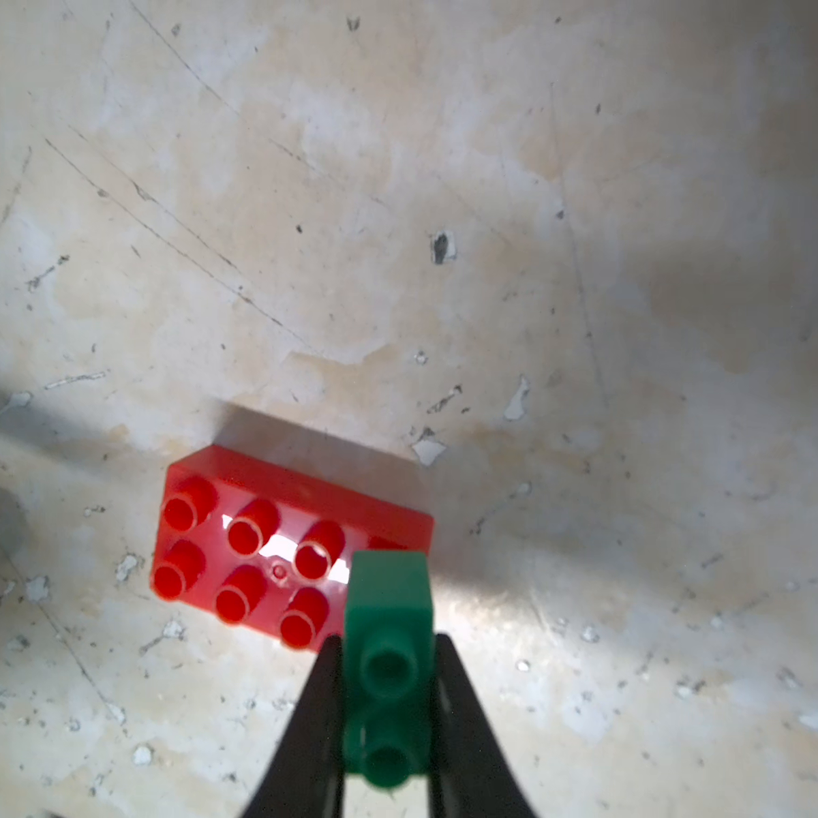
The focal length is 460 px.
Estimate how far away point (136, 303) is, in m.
0.123
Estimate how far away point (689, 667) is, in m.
0.111
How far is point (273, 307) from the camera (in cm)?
11.6
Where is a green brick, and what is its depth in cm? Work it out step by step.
Position in the image: (387, 606)
Edges: (343, 670), (433, 670)
Apparent size = 433 − 343 = 90 px
Real size ≈ 1.5 cm
Depth = focal length × real size / apparent size = 460 × 1.5 / 90 = 7.7 cm
